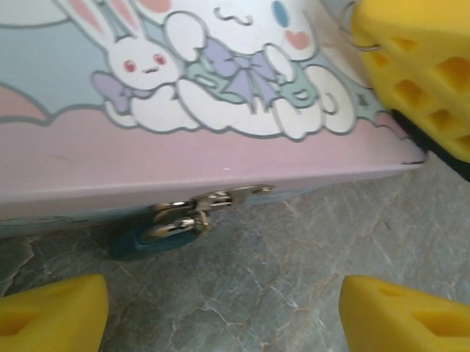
- Where does the tin at <81, 159> sit laterally compared with the fingertips?
- 2.2 cm left
- Where does the key at <136, 245> sit laterally compared with the fingertips?
- 2.6 cm left
- Where does the small metal clasp at <236, 193> sit laterally compared with the fingertips?
- 0.3 cm right
- Where does the padlock at <175, 225> sit laterally compared with the fingertips?
- 1.3 cm left
- Measure how far the padlock at <175, 225> sits above or below the gripper's centerline in the wrist view.
- 2.0 cm up
- My hand camera: how far up or down to the small metal clasp at <236, 193> from my aim?
- 3.3 cm up
